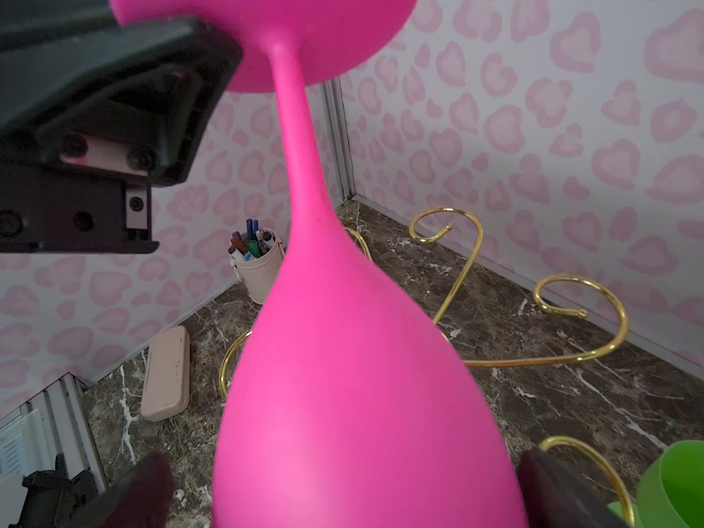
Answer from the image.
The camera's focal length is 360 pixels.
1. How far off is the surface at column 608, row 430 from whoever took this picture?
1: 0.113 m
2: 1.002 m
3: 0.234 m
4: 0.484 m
4
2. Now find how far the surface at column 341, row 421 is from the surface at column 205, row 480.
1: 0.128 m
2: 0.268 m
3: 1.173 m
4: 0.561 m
4
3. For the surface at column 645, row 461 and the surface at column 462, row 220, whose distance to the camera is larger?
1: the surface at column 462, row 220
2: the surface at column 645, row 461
1
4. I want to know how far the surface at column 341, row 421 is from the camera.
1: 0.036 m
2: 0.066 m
2
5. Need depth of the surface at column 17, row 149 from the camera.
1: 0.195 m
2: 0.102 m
2
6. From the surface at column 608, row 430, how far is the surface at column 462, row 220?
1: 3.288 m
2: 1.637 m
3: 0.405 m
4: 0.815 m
3
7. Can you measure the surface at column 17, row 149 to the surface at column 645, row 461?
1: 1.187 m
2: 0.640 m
2
